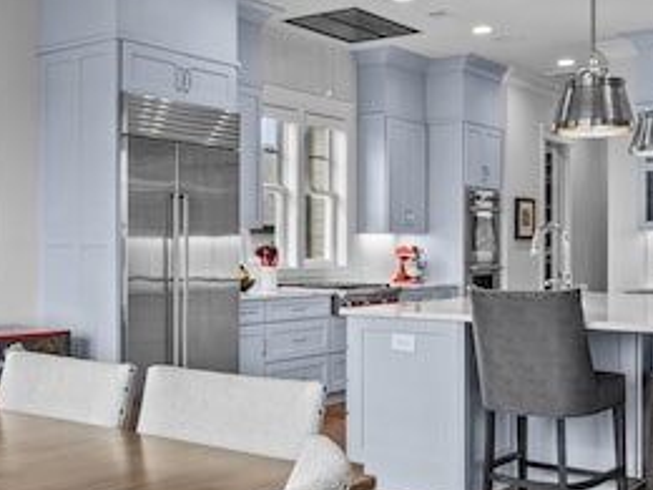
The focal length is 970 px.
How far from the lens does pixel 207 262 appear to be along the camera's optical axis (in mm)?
5679

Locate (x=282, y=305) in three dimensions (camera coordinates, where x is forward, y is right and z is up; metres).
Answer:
(6.56, -0.31, -0.41)

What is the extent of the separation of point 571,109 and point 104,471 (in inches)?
140

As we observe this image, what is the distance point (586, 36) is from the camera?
26.1 feet

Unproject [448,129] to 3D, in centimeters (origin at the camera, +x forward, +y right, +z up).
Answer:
(870, 103, 100)

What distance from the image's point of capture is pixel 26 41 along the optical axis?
527 centimetres

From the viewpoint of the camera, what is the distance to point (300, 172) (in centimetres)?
768

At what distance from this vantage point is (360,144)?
825 cm

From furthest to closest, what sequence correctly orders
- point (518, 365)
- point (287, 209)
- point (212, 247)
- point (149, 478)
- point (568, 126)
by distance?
point (287, 209) > point (212, 247) > point (568, 126) > point (518, 365) > point (149, 478)

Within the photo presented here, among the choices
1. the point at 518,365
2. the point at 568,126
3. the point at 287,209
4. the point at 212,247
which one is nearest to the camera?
the point at 518,365

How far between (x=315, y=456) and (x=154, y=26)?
14.3 ft

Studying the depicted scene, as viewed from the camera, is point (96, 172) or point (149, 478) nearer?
point (149, 478)

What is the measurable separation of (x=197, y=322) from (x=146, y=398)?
342 centimetres

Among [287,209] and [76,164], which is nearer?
[76,164]

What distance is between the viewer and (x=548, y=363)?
389 centimetres

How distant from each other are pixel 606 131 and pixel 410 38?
336 cm

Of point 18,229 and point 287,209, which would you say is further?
point 287,209

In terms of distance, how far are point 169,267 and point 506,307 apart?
211cm

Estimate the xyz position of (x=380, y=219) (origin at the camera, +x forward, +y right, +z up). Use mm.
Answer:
(8152, 423, 204)

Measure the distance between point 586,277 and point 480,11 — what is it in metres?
5.92

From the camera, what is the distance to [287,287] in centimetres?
736

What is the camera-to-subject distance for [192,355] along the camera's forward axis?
5.53 m

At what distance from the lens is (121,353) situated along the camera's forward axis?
499cm
